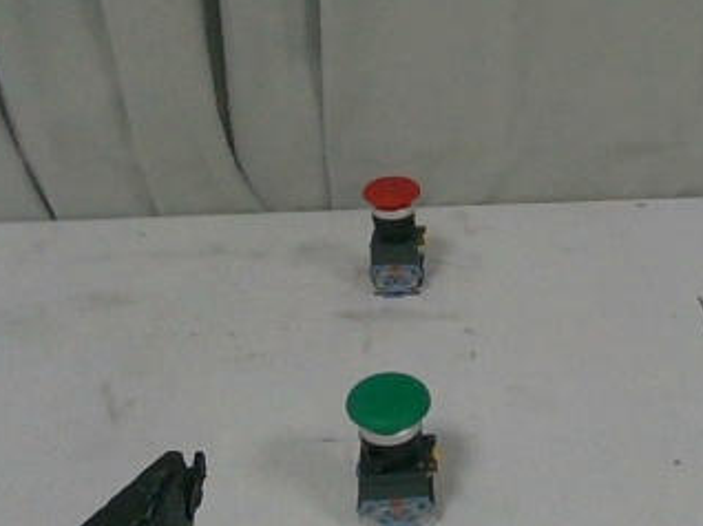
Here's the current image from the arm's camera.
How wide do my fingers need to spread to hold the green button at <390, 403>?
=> 3.7 centimetres, roughly.
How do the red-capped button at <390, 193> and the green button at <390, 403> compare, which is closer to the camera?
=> The green button is closer to the camera.
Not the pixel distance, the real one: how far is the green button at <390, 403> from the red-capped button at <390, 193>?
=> I get 21.1 centimetres.
